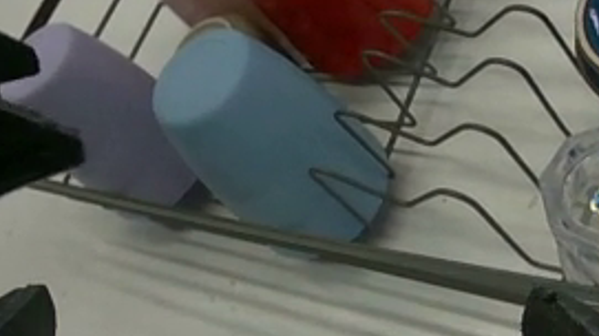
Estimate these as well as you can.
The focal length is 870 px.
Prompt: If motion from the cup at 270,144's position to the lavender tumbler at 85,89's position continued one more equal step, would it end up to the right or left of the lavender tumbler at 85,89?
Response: left

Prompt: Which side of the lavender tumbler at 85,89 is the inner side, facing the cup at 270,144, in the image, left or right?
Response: right

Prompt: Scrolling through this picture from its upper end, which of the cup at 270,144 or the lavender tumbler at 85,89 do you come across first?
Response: the lavender tumbler

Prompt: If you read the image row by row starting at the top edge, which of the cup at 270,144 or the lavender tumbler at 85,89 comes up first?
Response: the lavender tumbler

